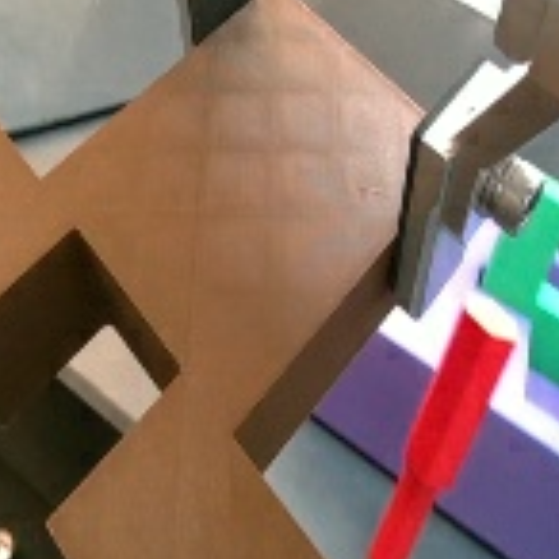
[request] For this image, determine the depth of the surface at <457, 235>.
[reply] roughly 12.0cm
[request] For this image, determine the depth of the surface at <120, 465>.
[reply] roughly 10.7cm
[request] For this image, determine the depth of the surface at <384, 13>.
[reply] roughly 55.5cm
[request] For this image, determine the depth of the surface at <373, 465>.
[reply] roughly 30.3cm
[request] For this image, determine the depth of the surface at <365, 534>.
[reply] roughly 26.9cm
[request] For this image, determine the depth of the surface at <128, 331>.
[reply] roughly 13.3cm
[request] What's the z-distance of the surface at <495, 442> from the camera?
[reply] roughly 27.1cm
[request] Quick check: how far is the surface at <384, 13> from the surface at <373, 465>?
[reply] roughly 36.3cm
